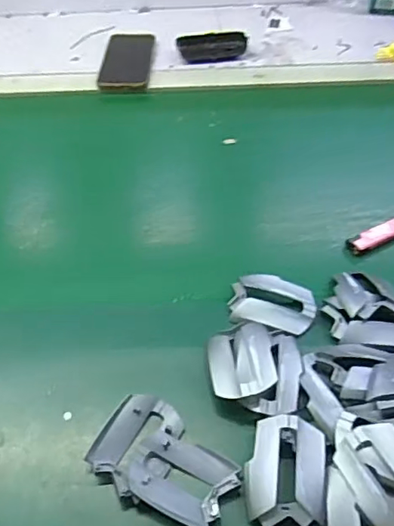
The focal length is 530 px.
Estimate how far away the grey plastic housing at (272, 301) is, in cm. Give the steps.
Edge pixels: (231, 286), (317, 307)
Physical size parallel to the image plane ≈ 8.4 cm
Apparent size = √((317 - 231)² + (307 - 286)²) = 89 px
Distance from the camera = focal length · physical size / apparent size = 530 · 8.4 / 89 = 50.0 cm
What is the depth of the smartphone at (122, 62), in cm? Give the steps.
Edge pixels: (101, 63), (153, 62)
Physical size parallel to the image plane ≈ 8.1 cm
Apparent size = √((153 - 101)² + (63 - 62)²) = 52 px
Distance from the camera = focal length · physical size / apparent size = 530 · 8.1 / 52 = 82.6 cm
